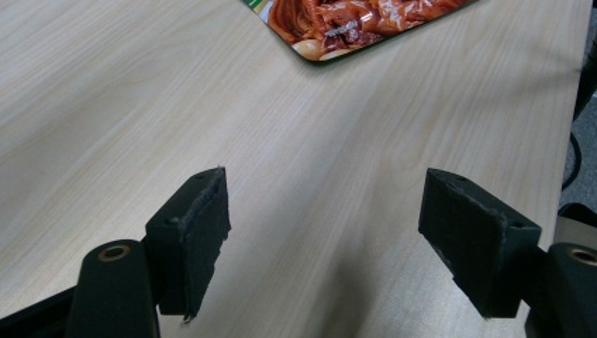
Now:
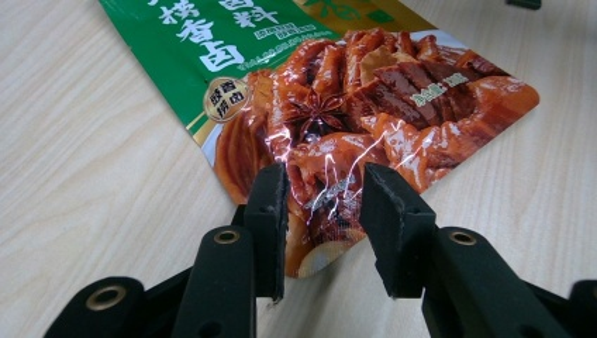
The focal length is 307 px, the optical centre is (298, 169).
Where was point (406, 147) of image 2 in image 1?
[393, 10]
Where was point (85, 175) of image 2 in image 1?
[186, 28]
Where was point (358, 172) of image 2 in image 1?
[359, 19]
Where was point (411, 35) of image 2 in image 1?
out of view
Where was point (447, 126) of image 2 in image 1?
[423, 1]
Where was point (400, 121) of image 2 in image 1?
out of view
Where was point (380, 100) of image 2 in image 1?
out of view
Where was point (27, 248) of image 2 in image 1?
[157, 59]
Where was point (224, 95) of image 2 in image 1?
out of view
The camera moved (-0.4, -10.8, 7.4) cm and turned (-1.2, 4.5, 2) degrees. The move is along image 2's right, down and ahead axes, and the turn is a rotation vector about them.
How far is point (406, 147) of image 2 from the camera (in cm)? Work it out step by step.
Match in image 1: (393, 10)
Lens distortion: small
With the camera's turn undone = (393, 10) rotated by (1.2, -4.5, -2) degrees = (362, 2)
Disparity in y = 2 − 147 = -145 px
Pixels from centre = 2 − 169 = -167 px
Depth = (focal length × move down − pixels from centre × move ahead) ÷ disparity = (307 × (-10.8) − (-167) × 7.4) ÷ (-145) = (-3315.6 − (-1235.8)) ÷ (-145) = -2079.8 ÷ (-145) = 14.3 cm
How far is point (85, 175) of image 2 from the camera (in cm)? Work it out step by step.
Match in image 1: (186, 28)
Lens distortion: small
With the camera's turn undone = (186, 28) rotated by (1.2, -4.5, -2) degrees = (151, 20)
Disparity in y = 20 − 175 = -155 px
Pixels from centre = 20 − 169 = -149 px
Depth = (focal length × move down − pixels from centre × move ahead) ÷ disparity = (307 × (-10.8) − (-149) × 7.4) ÷ (-155) = (-3315.6 − (-1102.6)) ÷ (-155) = -2213 ÷ (-155) = 14.3 cm
